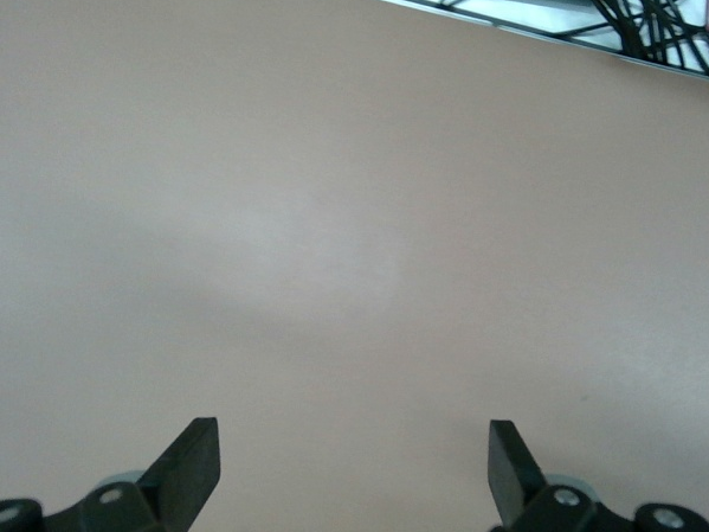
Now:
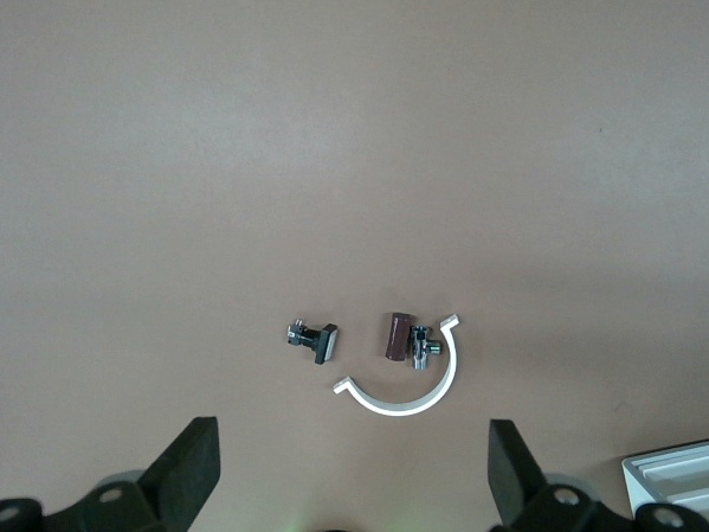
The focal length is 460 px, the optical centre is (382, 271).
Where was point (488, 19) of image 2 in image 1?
[458, 214]
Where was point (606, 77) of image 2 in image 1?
[606, 328]
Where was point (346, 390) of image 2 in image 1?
out of view
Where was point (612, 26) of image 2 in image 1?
[624, 263]
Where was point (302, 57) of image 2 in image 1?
[223, 204]
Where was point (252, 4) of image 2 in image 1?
[187, 132]
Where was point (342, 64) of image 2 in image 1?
[266, 224]
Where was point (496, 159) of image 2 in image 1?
[431, 396]
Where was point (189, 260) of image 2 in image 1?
[18, 408]
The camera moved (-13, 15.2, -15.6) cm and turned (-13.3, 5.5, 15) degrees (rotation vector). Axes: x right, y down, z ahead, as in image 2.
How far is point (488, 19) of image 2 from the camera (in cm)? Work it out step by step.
Same point in image 1: (458, 214)
Lens distortion: small
With the camera's turn undone = (458, 214) rotated by (13.3, -5.5, -15) degrees = (384, 89)
Disparity in x = 384 - 488 = -104 px
Pixels from centre = 384 - 382 = 2 px
Depth = (focal length * move right - pixels from centre * move ahead) / disparity = (460 * (-13) - 2 * (-15.6)) / (-104) = (-5980 - (-31.2)) / (-104) = -5948.8 / (-104) = 57.2 cm
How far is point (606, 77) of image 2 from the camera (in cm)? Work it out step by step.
Same point in image 1: (606, 328)
Lens distortion: small
With the camera's turn undone = (606, 328) rotated by (13.3, -5.5, -15) degrees = (549, 169)
Disparity in y = 169 - 77 = 92 px
Pixels from centre = 169 - 271 = -102 px
Depth = (focal length * move down - pixels from centre * move ahead) / disparity = (460 * 15.2 - (-102) * (-15.6)) / 92 = (6992 - 1591.2) / 92 = 5400.8 / 92 = 58.7 cm
